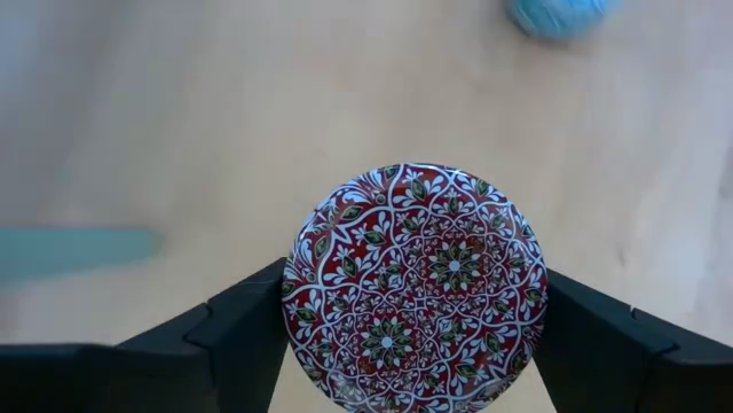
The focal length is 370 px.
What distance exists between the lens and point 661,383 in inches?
2.25

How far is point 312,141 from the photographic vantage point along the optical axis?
22.3 centimetres

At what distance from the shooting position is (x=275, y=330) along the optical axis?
0.086 meters

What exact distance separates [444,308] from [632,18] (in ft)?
0.836

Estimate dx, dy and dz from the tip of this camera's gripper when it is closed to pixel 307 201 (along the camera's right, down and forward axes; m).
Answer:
(-0.047, -0.024, 0.110)

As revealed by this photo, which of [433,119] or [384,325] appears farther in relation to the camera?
[433,119]

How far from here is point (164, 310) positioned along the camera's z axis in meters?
0.213

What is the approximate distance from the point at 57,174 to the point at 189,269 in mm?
97

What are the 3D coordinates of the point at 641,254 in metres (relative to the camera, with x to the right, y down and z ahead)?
(0.165, 0.027, 0.223)

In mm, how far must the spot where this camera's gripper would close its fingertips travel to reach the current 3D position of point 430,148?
130

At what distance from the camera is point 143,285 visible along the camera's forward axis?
214 mm

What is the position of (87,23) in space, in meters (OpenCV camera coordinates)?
(-0.173, -0.115, 0.225)

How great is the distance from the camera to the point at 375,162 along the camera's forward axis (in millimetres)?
223

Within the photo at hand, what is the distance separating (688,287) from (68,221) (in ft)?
1.222

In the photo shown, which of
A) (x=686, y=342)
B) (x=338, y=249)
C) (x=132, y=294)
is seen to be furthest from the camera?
(x=132, y=294)

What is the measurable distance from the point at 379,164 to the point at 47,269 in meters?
0.203

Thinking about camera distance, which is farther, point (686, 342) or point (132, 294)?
point (132, 294)

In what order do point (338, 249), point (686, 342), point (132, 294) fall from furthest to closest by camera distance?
point (132, 294) → point (338, 249) → point (686, 342)

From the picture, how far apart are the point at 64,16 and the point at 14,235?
13.5cm

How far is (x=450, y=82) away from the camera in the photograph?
228 millimetres

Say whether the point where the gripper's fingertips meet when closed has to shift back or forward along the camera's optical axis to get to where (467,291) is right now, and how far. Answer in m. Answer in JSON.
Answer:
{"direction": "back", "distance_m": 0.022}

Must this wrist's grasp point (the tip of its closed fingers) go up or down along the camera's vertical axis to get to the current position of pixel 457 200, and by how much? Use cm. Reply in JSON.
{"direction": "up", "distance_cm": 2.1}

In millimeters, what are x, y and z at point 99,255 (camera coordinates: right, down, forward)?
(-158, 26, 214)

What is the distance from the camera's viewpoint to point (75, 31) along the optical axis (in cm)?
22.5

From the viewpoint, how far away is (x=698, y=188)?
0.227m
